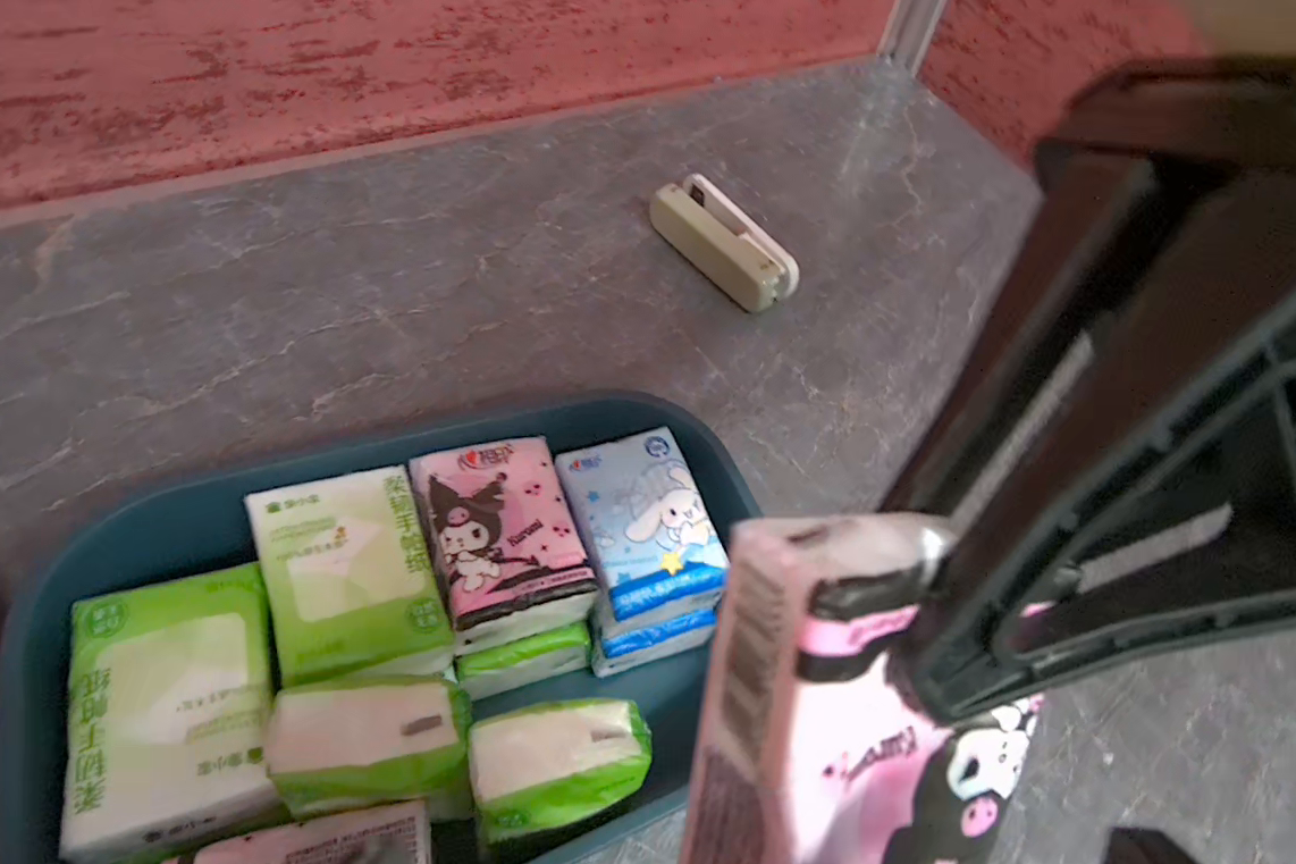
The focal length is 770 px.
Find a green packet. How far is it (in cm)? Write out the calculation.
Position in the image: (566, 754)
Edge pixels: (473, 786), (650, 739)
Size in the image = √((650 − 473)² + (786 − 739)²) = 183 px
Real size ≈ 5.4 cm
Distance from the camera = focal length × real size ÷ size in the image = 770 × 5.4 ÷ 183 = 22.7 cm
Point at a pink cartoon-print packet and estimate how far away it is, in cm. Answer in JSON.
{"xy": [847, 797], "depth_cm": 11.0}
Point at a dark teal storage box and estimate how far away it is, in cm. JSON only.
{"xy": [181, 533], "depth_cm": 27.3}
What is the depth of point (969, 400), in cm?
11.8
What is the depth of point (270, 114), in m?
0.47
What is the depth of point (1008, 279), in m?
0.12
